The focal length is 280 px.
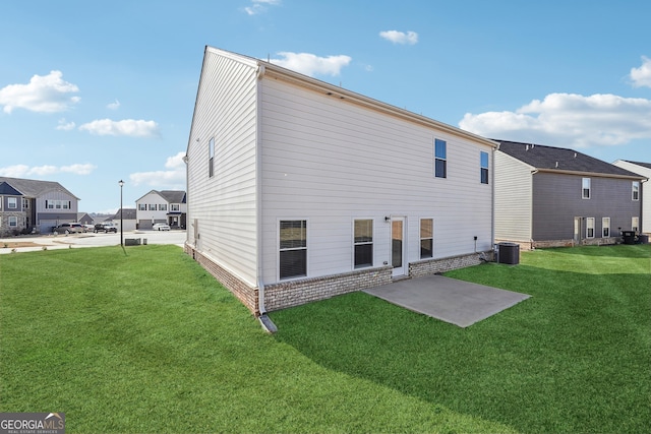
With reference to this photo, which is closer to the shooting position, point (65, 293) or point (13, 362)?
point (13, 362)

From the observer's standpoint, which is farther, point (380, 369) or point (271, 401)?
point (380, 369)

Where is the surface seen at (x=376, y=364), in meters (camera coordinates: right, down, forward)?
(0.85, 2.44, 4.63)

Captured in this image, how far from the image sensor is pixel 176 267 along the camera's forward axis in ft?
39.9

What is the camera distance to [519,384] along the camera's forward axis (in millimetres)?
4059

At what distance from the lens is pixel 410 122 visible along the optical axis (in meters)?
10.2

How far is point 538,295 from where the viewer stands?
8258mm

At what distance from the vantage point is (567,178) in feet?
65.4

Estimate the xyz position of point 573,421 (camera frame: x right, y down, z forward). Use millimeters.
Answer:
(2970, 2451, 3355)

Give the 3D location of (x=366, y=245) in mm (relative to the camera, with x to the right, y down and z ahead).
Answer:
(1326, 917, 9008)

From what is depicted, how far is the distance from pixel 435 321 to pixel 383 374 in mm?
2508

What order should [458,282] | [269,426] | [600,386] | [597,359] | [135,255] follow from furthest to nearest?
[135,255] → [458,282] → [597,359] → [600,386] → [269,426]

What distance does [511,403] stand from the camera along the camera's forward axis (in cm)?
370

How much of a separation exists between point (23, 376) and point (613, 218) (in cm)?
3295

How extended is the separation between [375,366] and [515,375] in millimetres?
2098

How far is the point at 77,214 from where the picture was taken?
48906 millimetres

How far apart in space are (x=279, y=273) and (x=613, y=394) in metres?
6.20

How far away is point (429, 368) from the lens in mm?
4500

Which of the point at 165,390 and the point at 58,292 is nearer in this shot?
the point at 165,390

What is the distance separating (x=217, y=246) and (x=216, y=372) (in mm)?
6602

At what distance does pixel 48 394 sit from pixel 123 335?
1.86 metres

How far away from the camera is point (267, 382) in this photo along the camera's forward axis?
420 centimetres

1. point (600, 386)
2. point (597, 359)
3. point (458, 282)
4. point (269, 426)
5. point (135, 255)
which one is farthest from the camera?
point (135, 255)
